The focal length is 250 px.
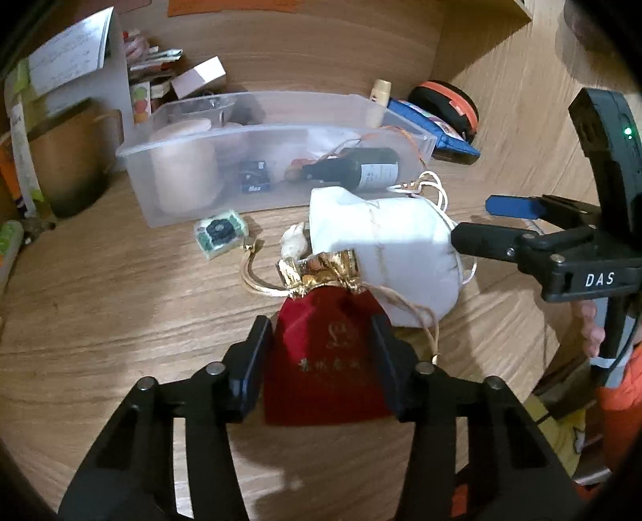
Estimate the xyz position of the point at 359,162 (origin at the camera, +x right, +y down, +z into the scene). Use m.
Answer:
(0.032, -0.079, 0.190)

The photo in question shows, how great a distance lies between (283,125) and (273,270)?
0.097 metres

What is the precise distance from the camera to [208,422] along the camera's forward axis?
0.051m

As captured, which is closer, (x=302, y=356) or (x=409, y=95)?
(x=302, y=356)

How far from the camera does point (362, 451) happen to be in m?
0.089

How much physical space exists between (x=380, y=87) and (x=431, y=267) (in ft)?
1.294

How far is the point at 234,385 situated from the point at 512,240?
0.139 meters

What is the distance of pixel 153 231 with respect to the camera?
0.166 metres

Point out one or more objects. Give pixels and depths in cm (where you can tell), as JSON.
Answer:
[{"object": "white drawstring bag", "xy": [385, 248], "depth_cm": 13.5}, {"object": "small green-patterned square charm", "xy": [220, 234], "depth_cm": 15.9}, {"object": "wooden desk", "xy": [120, 320], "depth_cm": 11.2}, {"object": "dark bottle", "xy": [361, 168], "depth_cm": 19.6}, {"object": "clear plastic bin", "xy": [256, 136]}, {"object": "red velvet pouch", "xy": [327, 360], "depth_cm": 10.1}]

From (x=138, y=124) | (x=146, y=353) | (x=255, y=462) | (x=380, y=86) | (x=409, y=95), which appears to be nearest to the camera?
(x=255, y=462)

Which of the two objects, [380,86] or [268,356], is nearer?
[268,356]

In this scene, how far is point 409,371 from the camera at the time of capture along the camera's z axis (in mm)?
75

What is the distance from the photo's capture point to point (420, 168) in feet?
0.694

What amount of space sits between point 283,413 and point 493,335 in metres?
0.151

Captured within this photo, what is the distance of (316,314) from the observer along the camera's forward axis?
11.1 cm

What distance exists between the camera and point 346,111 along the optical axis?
296mm

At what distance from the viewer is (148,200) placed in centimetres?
14.8

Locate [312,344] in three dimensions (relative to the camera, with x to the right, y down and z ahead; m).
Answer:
(-0.003, 0.038, 0.104)
